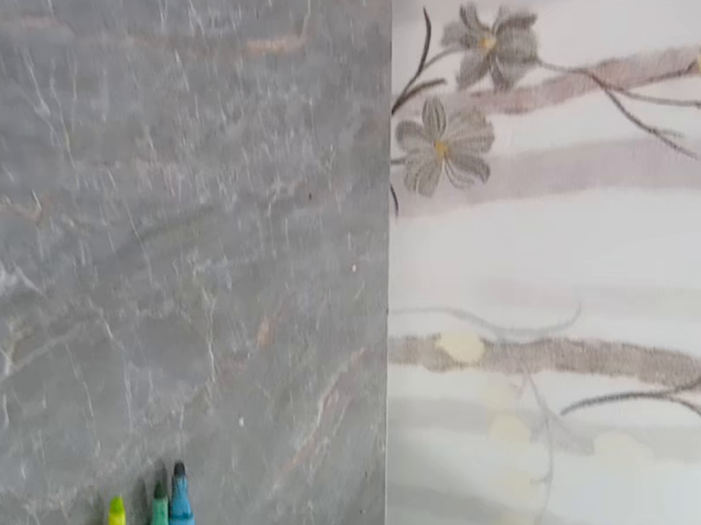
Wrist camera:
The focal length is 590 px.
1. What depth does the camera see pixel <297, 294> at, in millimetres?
427 millimetres
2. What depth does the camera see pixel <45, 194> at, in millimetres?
217 millimetres
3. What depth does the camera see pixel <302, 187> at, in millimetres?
433 millimetres
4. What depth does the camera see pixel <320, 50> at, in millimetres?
458 millimetres
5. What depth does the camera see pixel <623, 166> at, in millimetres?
632 millimetres
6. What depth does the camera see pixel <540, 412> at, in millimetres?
663 millimetres
